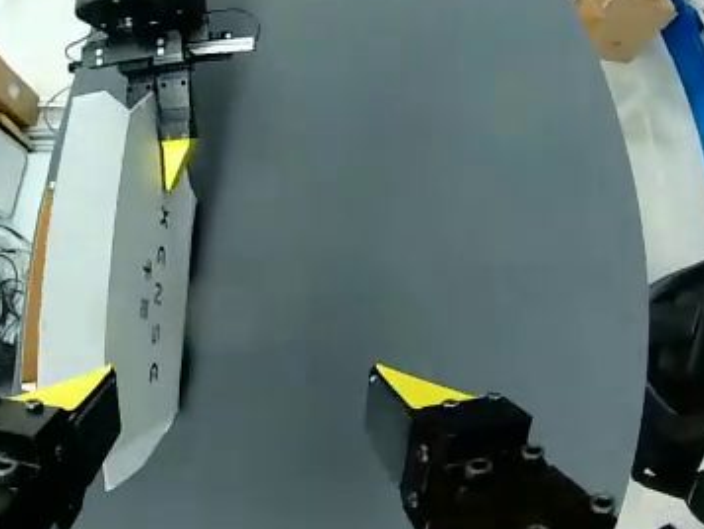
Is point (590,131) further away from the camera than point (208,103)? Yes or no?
Yes.
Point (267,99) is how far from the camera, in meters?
0.391 metres.
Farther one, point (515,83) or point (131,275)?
Point (515,83).
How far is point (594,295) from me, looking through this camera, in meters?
0.404 metres.
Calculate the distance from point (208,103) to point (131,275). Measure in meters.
0.243 metres.
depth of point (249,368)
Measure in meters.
0.341 metres.
